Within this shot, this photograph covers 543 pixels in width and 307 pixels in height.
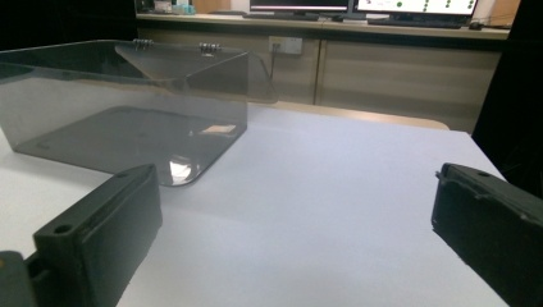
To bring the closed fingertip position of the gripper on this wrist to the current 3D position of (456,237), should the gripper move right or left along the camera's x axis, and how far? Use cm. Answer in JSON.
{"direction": "right", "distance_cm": 4.5}

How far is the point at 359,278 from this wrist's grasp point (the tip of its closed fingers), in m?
0.109

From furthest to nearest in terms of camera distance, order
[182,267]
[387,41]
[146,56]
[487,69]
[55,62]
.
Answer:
[487,69] → [387,41] → [146,56] → [55,62] → [182,267]

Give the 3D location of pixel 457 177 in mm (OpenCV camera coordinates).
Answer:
(55, 7, 80)

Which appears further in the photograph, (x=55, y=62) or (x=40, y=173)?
(x=55, y=62)

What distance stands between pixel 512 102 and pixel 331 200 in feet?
3.733

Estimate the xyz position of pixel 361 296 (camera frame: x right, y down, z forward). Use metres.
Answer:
(0.056, 0.087, 0.168)

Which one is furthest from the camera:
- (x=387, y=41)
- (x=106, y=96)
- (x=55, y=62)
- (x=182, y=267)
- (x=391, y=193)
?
(x=387, y=41)

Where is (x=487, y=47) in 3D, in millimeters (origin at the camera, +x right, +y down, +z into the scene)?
(740, -361, 939)

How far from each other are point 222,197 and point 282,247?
0.247ft

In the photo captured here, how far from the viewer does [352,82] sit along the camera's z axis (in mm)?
1461

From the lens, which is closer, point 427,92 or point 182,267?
point 182,267

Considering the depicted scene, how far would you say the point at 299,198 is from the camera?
246 millimetres

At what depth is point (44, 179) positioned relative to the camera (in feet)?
0.853

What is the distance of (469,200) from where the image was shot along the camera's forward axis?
2.95 inches

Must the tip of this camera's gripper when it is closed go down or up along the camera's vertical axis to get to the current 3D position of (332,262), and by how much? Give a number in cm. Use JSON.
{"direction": "down", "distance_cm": 6.6}

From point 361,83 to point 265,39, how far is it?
554 millimetres

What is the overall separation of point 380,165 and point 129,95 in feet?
0.827

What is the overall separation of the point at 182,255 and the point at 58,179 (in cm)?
16.4

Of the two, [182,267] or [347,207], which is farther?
[347,207]

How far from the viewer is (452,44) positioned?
961 mm

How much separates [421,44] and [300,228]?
3.367 feet

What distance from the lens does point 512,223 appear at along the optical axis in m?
0.063

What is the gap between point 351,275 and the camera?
0.180m

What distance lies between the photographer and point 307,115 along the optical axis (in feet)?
1.379

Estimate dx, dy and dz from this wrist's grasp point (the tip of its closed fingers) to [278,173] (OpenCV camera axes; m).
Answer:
(-0.001, 0.012, 0.168)

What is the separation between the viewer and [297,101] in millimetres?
1575
